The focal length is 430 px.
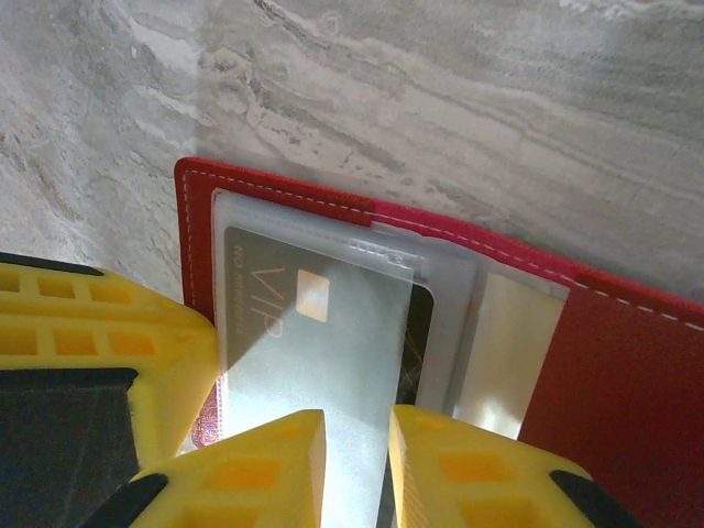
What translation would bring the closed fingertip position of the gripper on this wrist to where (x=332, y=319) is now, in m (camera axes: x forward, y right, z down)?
(0.003, -0.006, -0.023)

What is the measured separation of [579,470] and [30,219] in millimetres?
220

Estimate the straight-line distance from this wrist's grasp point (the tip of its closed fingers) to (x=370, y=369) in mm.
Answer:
13

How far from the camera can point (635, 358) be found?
0.072 meters

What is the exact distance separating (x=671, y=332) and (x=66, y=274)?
0.136 meters

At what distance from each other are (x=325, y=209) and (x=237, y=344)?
0.153ft

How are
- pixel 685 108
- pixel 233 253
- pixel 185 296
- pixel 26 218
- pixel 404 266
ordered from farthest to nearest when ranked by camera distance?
pixel 26 218
pixel 185 296
pixel 233 253
pixel 404 266
pixel 685 108

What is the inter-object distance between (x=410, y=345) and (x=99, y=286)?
3.43 inches

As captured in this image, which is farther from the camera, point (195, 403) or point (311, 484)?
point (195, 403)

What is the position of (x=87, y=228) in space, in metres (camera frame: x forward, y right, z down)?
(0.164, -0.102, -0.014)

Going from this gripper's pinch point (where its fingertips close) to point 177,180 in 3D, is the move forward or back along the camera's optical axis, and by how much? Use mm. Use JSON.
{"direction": "forward", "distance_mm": 23}

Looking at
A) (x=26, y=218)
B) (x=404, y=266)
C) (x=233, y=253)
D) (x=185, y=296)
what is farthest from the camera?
(x=26, y=218)

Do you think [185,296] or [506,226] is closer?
[506,226]

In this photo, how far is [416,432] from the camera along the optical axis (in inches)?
3.01

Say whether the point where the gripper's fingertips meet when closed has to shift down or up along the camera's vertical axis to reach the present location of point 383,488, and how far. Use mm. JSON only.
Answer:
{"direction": "down", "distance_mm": 19}

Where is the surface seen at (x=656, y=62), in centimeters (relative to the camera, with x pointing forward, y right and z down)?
(6.3, 4.5, -3.0)

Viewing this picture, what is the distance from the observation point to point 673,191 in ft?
0.219

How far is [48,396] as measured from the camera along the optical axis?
0.078 meters

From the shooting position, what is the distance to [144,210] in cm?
14.1

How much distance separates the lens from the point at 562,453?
0.272 feet

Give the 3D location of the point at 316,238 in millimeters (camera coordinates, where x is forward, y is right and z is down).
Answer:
(93, -8, -6)

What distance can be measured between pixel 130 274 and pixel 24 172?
2.78 inches

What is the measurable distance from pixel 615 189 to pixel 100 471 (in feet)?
0.377

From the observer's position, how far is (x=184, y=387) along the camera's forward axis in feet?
0.346

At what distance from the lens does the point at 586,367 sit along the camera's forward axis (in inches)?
2.99

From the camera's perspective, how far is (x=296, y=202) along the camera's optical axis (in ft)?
0.326

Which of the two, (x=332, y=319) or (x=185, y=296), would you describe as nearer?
(x=332, y=319)
